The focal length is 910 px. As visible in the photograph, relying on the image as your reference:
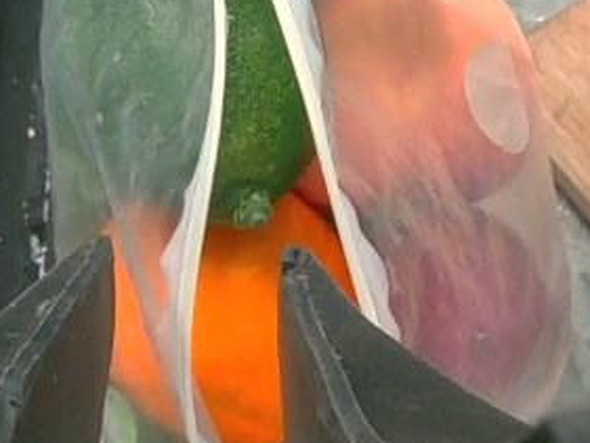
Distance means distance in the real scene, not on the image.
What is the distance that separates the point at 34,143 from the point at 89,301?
0.309 m

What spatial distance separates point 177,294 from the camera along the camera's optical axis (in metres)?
0.165

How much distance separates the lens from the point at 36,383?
0.311 ft

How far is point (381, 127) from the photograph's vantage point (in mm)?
186

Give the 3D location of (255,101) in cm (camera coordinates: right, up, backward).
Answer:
(-0.8, 2.4, -17.7)

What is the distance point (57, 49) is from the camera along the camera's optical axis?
195 millimetres

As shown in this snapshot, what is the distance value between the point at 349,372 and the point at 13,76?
379mm

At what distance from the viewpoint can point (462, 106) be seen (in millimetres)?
211

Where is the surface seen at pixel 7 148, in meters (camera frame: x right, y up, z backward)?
(-0.137, 0.035, -0.421)

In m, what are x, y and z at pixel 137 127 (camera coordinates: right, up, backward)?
(-0.031, 0.019, -0.178)

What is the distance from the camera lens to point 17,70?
435mm

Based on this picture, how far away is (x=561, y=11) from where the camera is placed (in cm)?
40.7

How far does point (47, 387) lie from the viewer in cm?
10.2

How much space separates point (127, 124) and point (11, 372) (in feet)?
0.311

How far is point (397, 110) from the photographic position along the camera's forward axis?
0.191 meters
